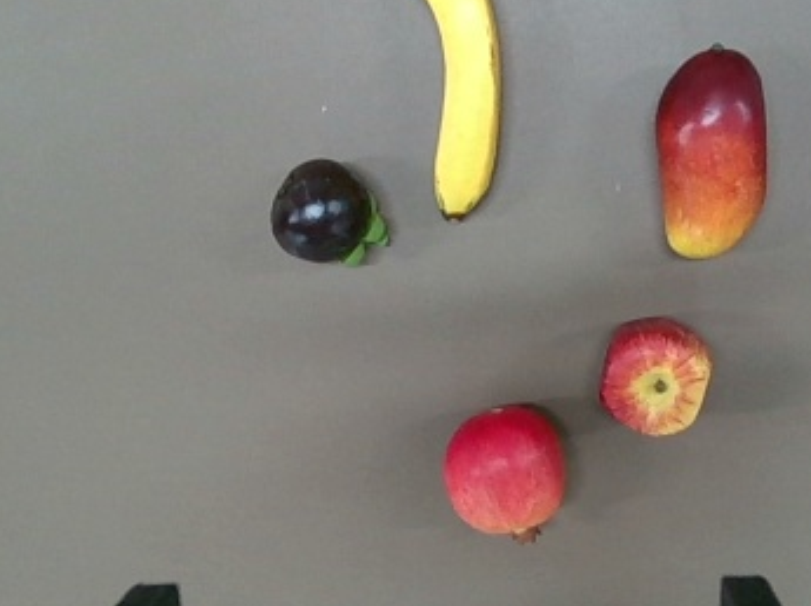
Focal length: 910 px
depth of the red fruit @ (504,459) - 54.8 cm
dist the apple @ (657,369) to the red fruit @ (504,459) - 10.7 cm
width across the apple @ (657,369) - 6.1 cm
width of the red fruit @ (504,459) in scene - 7.3 cm
